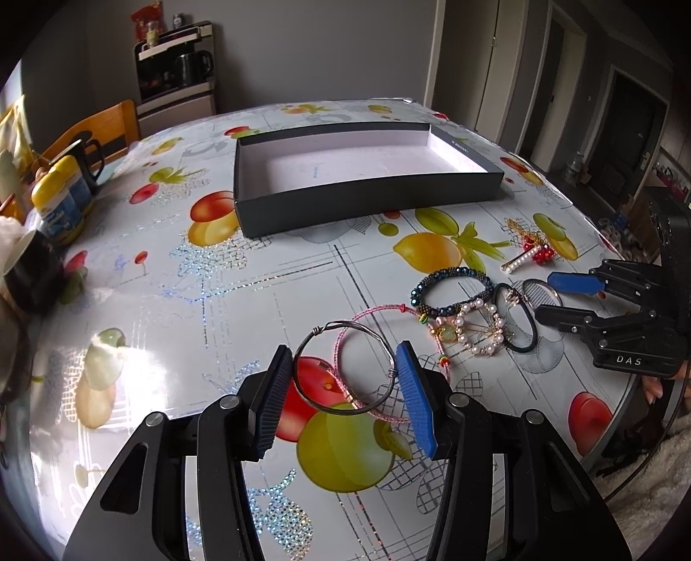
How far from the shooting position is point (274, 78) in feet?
3.43

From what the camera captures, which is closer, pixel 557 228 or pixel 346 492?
pixel 346 492

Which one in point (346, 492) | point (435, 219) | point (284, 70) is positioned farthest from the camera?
point (284, 70)

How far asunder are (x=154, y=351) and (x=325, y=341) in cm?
12.4

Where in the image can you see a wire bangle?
(302,379)

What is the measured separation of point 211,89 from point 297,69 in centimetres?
54.8

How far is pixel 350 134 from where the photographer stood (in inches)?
13.08

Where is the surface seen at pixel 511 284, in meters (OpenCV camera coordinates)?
(0.145, -0.001, 0.201)

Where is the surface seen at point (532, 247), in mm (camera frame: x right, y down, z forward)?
(182, -37, 212)

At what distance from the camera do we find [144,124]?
0.68 meters

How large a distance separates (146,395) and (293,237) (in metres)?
0.17

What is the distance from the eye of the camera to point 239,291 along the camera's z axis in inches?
7.32

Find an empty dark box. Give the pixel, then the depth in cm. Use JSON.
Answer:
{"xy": [367, 199], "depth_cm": 23.0}

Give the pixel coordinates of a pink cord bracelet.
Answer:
[367,313]

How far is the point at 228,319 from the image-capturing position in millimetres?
171

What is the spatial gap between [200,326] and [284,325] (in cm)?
6.2

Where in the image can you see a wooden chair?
(99, 129)

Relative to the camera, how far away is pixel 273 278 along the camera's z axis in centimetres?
19.5

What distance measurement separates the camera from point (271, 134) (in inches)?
11.71

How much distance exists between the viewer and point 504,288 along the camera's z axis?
19.7cm

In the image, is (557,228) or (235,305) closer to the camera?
(235,305)
